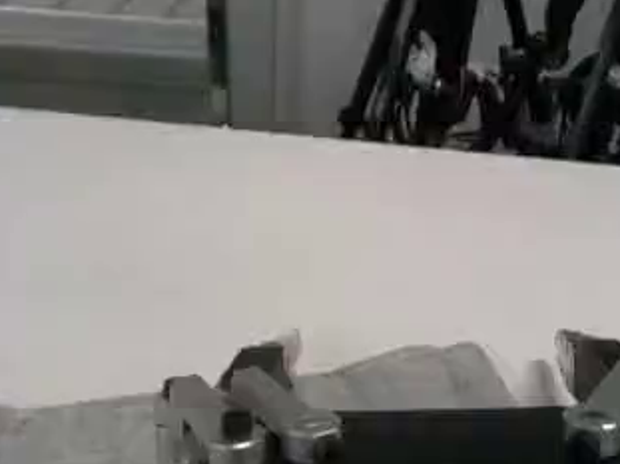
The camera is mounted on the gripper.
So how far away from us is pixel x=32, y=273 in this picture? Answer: 0.263 m.
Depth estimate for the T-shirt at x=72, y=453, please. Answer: 0.196 m.
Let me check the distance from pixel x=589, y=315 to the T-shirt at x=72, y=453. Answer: 0.181 m.
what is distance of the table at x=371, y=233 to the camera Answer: 0.288 m.
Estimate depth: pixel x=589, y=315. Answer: 0.244 m.
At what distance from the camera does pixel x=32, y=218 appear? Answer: 0.294 m.
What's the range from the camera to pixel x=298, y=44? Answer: 1.198 m.
